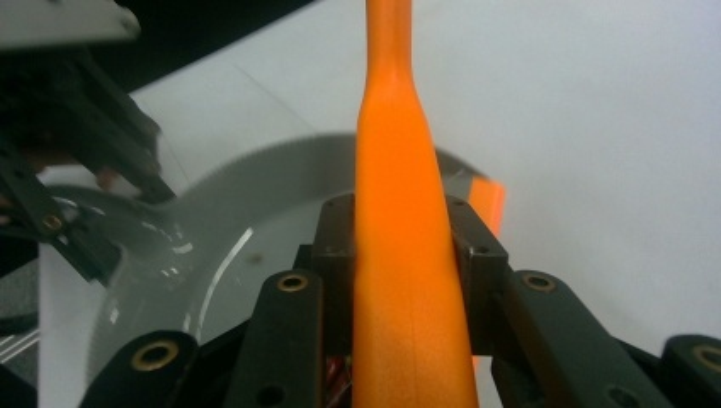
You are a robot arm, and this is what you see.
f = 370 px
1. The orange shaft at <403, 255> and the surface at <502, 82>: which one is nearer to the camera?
orange shaft at <403, 255>
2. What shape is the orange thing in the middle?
It is long and rounded, wide at the bottom and tapering to a narrower neck at the top.
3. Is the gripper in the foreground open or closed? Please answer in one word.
Closed
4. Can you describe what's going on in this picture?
A dark gripper is holding a bright orange handle-like object upright in the middle of the view. Behind it is a shiny grey dish or pan on a white surface, and another dark mechanical gripper is at the left edge.
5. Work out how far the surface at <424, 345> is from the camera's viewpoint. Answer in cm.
7
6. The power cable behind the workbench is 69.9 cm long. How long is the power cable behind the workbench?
69.9 cm
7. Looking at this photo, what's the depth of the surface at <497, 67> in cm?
26
